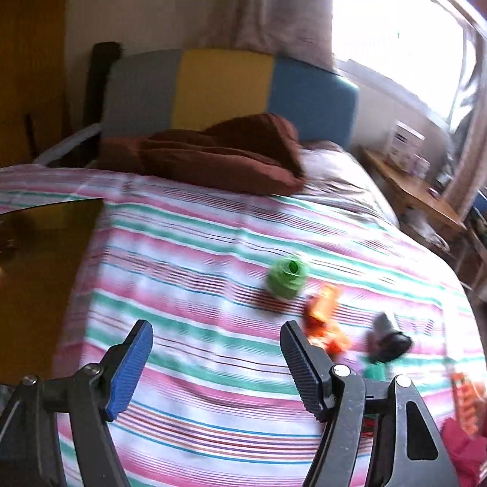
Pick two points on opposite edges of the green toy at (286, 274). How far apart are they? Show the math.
True size: about 5.0 cm
Opposite edges: (270, 266), (305, 284)
Size in pixels = sqrt((305 - 270)^2 + (284 - 266)^2) = 39 px
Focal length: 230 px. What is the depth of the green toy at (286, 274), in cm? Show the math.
Distance = focal length * true size / size in pixels = 230 * 5.0 / 39 = 29.5 cm
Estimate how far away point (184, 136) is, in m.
0.59
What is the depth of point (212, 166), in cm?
41.6
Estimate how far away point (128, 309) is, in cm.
25.2
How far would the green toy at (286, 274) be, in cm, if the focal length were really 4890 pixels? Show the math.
Distance = focal length * true size / size in pixels = 4890 * 5.0 / 39 = 626.9 cm
